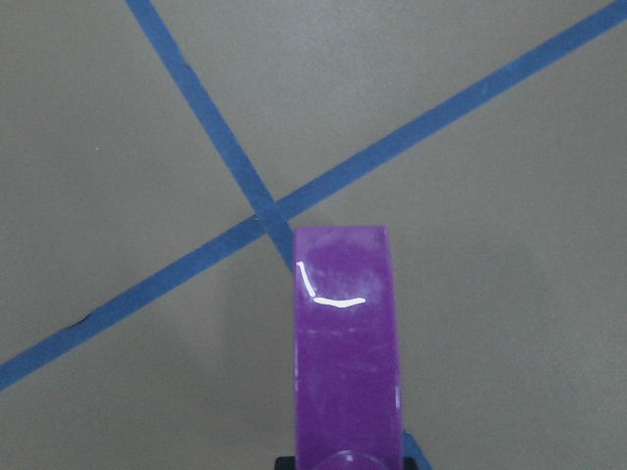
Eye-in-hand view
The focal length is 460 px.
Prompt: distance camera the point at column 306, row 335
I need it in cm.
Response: It's 14.5 cm away.

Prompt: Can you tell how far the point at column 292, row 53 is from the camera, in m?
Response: Estimated at 0.205 m.

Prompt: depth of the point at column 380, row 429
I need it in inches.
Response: That's 5.5 in.

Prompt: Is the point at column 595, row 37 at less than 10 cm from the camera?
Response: no

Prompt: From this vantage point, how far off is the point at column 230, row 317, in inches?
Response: I'd say 7.7 in.

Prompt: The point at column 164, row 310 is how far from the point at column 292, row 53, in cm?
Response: The distance is about 12.7 cm.

